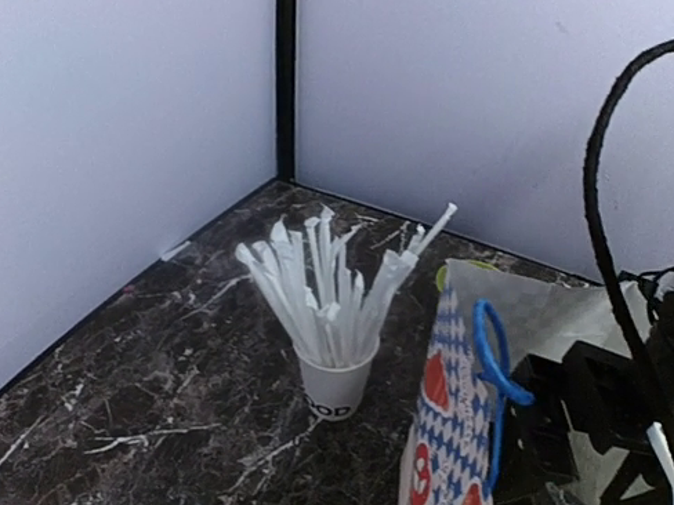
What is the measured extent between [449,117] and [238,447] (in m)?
0.64

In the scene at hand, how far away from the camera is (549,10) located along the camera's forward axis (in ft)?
2.04

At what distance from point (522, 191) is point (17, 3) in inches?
32.53

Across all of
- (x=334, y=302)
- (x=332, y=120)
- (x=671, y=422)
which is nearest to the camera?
(x=671, y=422)

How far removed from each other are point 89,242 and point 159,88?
0.25m

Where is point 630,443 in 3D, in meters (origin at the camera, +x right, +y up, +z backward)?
(0.126, -0.082, -0.165)

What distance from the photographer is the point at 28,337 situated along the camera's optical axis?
56.7 cm

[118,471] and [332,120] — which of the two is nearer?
[118,471]

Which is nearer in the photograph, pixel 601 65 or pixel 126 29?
pixel 126 29

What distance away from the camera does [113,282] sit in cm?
69.7

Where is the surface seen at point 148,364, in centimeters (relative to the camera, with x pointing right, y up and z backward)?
(-24.8, -14.5, -57.6)

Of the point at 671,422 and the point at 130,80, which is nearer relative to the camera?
the point at 671,422

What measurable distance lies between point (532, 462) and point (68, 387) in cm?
57.0

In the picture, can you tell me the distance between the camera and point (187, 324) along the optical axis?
639mm

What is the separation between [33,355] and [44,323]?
0.165 feet

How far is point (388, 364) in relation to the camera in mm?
594

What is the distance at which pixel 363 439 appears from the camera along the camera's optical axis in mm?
504

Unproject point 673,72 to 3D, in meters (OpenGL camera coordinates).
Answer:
(0.509, 0.283, -0.561)

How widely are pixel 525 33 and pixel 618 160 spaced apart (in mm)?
258

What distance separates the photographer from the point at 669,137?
2.013ft

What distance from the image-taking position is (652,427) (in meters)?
0.17

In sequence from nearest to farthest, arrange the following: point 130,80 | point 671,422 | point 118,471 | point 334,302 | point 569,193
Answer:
1. point 671,422
2. point 334,302
3. point 118,471
4. point 130,80
5. point 569,193

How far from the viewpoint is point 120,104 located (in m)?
0.61
